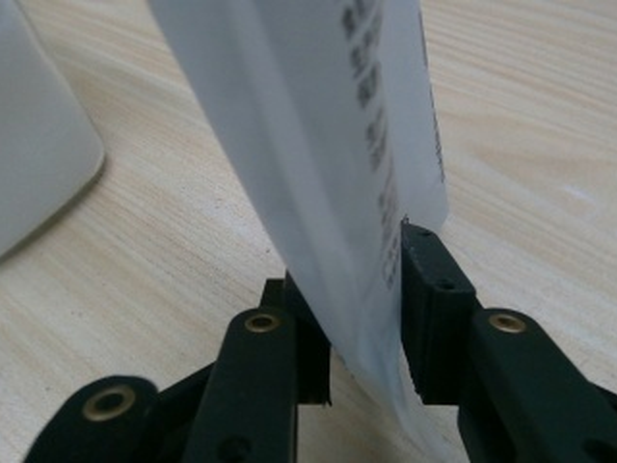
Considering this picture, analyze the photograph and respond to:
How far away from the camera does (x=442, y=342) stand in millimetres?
73

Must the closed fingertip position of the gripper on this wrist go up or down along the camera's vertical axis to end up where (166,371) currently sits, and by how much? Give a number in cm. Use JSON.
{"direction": "down", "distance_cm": 3.2}

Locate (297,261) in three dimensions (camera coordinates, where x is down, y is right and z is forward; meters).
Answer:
(0.004, -0.001, 0.062)

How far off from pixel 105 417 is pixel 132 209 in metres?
0.104

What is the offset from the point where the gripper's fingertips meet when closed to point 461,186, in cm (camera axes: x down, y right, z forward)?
(-2.3, 4.1, 3.6)

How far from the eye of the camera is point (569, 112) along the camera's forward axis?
167mm

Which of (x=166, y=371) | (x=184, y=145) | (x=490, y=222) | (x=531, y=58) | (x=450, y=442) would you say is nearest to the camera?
(x=450, y=442)

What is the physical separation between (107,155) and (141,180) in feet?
0.067

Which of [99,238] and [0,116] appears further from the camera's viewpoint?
[99,238]

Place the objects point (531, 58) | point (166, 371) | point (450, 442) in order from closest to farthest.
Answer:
point (450, 442)
point (166, 371)
point (531, 58)

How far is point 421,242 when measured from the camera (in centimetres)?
8.6

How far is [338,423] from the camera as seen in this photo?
107 mm

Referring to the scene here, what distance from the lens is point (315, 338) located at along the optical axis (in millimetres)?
72

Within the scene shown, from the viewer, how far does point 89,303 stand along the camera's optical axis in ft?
0.419

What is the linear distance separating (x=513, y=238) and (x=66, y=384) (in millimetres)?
140

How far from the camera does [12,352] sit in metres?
0.120

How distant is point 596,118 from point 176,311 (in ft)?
0.577

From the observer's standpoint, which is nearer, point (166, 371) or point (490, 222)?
point (166, 371)

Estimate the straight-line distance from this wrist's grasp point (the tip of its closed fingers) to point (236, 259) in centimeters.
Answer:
4.3

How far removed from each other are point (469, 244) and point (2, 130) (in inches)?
5.55

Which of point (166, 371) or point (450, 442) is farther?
point (166, 371)

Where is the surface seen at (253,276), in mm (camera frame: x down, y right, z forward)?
(14, -17, 131)

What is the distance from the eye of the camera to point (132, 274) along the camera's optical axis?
13.2cm

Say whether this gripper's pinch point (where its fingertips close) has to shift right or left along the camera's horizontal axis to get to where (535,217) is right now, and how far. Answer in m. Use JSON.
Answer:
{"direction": "right", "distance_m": 0.064}

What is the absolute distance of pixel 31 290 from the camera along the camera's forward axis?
0.131 metres

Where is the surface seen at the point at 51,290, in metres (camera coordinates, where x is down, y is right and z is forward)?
(0.018, -0.079, 0.131)

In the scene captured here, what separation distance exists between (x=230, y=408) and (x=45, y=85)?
0.118 metres
